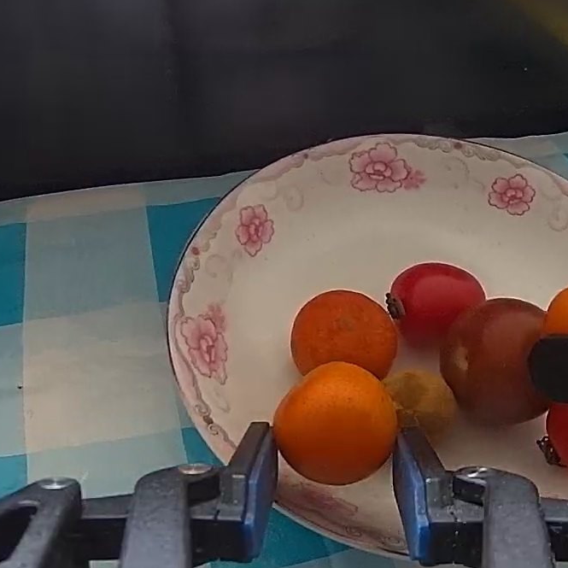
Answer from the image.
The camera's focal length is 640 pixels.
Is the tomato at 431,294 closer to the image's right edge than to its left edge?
yes

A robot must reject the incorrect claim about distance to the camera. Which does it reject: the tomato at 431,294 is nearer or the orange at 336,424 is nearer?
the tomato is nearer

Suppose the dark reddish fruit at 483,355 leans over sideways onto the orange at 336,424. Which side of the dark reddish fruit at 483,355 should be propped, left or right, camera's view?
left

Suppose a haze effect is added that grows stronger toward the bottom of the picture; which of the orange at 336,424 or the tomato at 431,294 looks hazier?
the orange

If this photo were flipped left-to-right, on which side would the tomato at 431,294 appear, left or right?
left

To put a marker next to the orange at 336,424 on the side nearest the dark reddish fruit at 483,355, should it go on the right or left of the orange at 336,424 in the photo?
right

